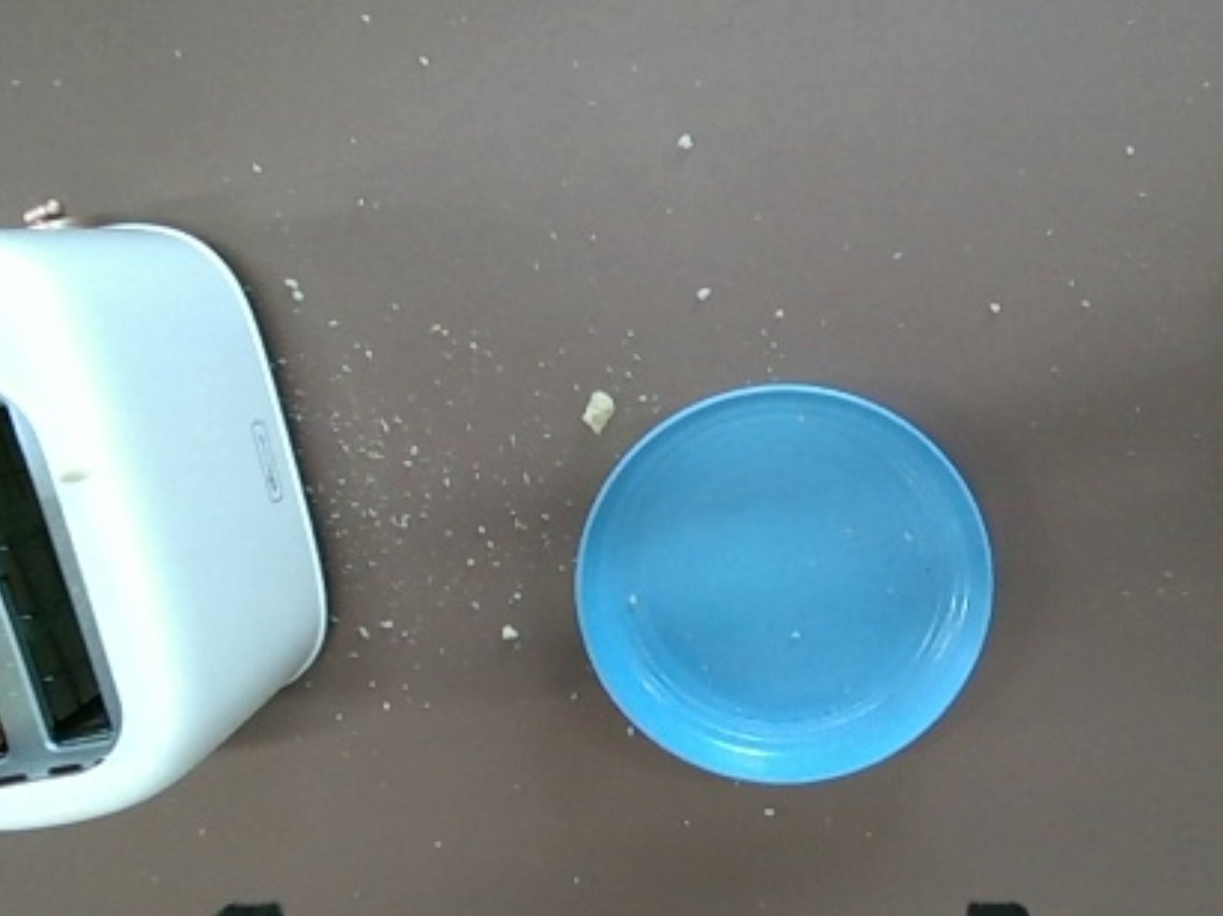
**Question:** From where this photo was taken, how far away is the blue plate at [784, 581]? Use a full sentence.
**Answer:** The distance between the lens and the blue plate at [784, 581] is 56.4 cm.

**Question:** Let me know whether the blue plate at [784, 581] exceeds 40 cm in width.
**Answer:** no

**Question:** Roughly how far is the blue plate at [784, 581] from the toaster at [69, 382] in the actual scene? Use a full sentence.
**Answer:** A string stretched from the blue plate at [784, 581] to the toaster at [69, 382] would measure 31.9 cm.

